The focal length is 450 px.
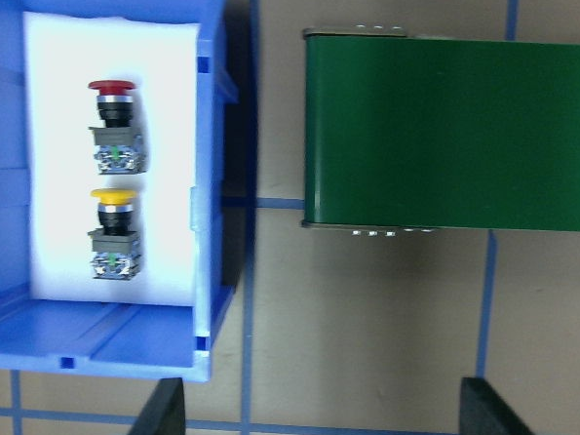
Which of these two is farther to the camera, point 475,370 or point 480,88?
point 475,370

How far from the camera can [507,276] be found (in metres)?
0.436

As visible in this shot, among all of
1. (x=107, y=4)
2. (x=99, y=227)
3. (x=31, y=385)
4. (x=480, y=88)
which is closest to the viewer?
(x=480, y=88)

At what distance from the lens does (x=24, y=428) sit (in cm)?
45.6

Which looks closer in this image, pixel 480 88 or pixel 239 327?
pixel 480 88

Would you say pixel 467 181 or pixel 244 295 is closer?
pixel 467 181

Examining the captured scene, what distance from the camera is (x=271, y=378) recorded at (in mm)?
449

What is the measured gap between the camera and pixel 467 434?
0.139 meters

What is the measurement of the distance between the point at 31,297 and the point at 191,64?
268mm

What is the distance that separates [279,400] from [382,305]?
0.141 m

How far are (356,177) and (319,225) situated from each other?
2.01 inches

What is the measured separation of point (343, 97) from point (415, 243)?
0.521 feet

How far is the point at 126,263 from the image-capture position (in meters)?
0.402

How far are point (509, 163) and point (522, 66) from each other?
75 millimetres

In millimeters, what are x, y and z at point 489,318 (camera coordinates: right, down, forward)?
(197, 99, 441)

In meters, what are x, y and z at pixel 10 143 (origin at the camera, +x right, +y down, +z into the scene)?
(-0.245, -0.064, 0.396)

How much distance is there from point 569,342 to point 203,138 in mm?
406

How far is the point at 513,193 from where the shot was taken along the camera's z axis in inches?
14.48

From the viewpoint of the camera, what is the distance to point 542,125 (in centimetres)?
35.5

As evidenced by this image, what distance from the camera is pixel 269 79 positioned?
0.410 metres

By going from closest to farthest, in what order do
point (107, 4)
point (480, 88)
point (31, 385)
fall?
point (480, 88) < point (107, 4) < point (31, 385)

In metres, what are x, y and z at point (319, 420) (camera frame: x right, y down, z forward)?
(0.030, 0.206, 0.455)

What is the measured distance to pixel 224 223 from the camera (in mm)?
427
